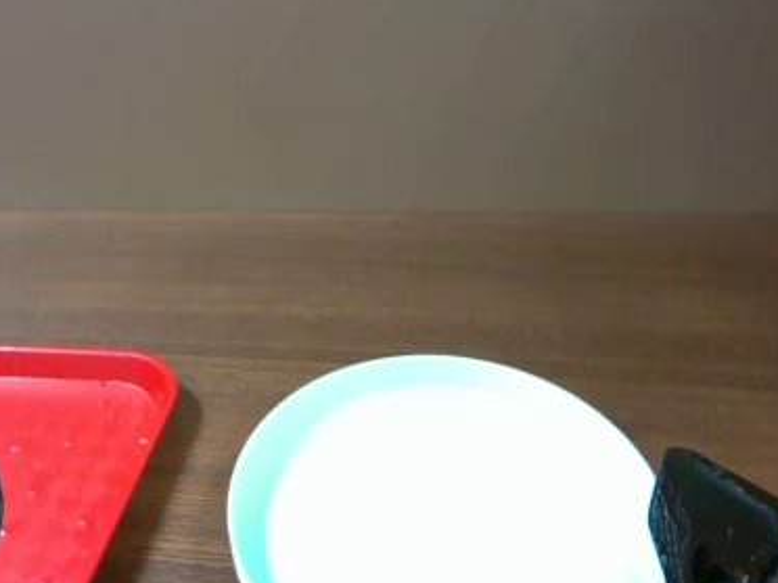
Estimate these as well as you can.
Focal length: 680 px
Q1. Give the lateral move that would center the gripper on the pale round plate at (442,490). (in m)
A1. Right: 0.055 metres.

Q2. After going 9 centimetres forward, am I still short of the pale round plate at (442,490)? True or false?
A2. True.

